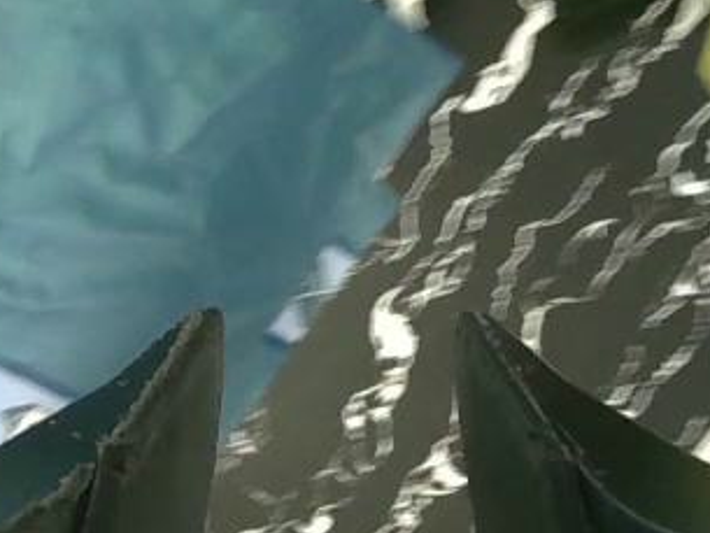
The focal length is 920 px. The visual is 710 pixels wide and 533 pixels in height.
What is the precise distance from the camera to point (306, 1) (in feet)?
1.134

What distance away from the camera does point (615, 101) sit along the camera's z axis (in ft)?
1.284

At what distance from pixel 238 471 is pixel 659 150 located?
236 millimetres

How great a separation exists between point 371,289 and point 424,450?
87mm

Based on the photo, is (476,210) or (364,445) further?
(364,445)

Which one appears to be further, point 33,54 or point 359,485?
point 359,485

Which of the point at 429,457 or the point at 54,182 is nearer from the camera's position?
the point at 54,182

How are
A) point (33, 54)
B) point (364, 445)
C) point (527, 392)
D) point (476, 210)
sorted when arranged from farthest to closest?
point (364, 445), point (476, 210), point (33, 54), point (527, 392)

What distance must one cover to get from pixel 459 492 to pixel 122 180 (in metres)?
0.218

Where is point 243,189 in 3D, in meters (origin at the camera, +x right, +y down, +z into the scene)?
(-0.045, -0.031, 0.367)

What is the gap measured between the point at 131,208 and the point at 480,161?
146 mm

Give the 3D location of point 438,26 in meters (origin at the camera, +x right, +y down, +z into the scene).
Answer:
(0.034, -0.097, 0.363)

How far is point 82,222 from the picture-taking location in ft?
1.172

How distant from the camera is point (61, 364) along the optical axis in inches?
14.76

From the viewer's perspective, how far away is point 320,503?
42.7 centimetres

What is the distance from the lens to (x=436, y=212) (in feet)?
1.282

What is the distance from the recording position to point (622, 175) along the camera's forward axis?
15.94 inches

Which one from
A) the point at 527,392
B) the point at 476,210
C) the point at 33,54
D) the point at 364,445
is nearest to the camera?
the point at 527,392

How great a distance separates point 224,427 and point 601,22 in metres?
0.237

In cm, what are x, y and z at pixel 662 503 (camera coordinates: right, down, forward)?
(2.4, 1.9, 7.4)

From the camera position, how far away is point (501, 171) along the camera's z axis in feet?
1.282

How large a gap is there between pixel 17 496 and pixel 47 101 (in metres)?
0.287

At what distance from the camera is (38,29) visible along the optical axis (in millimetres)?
329
